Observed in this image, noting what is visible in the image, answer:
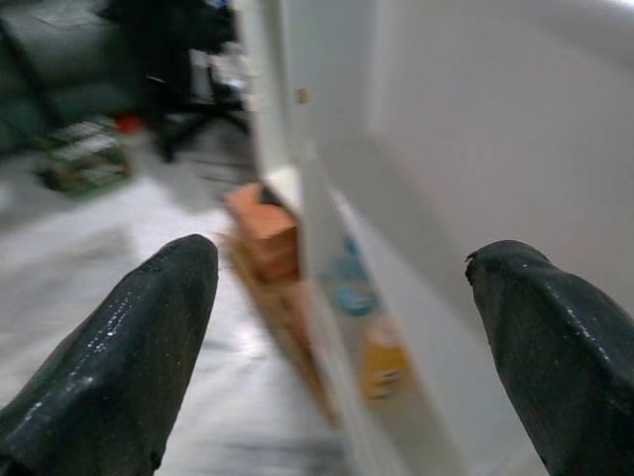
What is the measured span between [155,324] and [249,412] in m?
0.84

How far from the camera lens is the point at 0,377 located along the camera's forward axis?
0.89m

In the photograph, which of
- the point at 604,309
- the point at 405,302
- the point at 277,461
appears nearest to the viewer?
the point at 604,309

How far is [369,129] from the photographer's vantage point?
393 mm

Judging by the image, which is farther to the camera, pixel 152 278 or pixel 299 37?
pixel 299 37

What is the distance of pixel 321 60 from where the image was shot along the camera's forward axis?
348 mm

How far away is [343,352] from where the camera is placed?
490 millimetres

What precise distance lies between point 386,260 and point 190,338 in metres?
0.24

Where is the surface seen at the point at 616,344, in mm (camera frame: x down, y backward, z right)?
(17, -60, 45)

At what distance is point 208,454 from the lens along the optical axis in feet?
2.57

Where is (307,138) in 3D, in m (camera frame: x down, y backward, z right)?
(-0.095, -0.399, -0.010)

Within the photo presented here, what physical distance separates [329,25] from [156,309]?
0.32 m

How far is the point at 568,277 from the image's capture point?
0.239ft

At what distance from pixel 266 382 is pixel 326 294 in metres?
0.42

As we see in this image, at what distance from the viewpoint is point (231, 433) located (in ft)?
2.64

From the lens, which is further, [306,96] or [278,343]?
[278,343]

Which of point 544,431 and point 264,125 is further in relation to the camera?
point 264,125

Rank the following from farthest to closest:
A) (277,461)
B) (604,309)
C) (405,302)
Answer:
1. (277,461)
2. (405,302)
3. (604,309)

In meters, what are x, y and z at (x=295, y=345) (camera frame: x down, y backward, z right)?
(0.233, -0.836, -0.046)

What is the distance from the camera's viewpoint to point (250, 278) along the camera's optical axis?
983mm

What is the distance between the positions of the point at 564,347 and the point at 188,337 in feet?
0.23

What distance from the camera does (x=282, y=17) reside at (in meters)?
0.32

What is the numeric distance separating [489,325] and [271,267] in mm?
876
